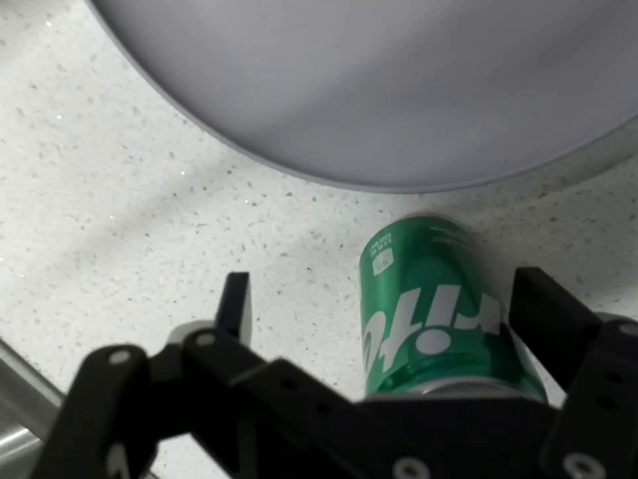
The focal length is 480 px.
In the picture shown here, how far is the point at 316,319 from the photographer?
0.261 metres

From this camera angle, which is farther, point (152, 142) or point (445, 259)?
point (152, 142)

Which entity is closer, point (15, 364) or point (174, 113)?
point (174, 113)

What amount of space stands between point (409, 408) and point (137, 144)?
0.175 m

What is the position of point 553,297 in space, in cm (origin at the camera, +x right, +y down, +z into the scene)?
(6.4, 1.6, 13.8)

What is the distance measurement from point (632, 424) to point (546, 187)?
0.161 m

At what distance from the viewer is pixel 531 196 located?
0.225m

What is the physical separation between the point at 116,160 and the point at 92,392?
0.151m

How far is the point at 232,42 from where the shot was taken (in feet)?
0.626

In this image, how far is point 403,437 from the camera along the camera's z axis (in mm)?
76

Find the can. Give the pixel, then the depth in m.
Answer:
(425, 299), 0.171 m

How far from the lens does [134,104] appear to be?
207 mm

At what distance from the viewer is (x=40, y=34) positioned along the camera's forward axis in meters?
0.193

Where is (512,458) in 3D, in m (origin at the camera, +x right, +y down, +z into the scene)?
(0.031, 0.036, 0.082)

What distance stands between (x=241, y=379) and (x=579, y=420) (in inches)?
2.28

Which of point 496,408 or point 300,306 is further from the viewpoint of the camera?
point 300,306

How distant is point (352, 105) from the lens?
203mm

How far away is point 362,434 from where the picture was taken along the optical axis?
3.03 inches
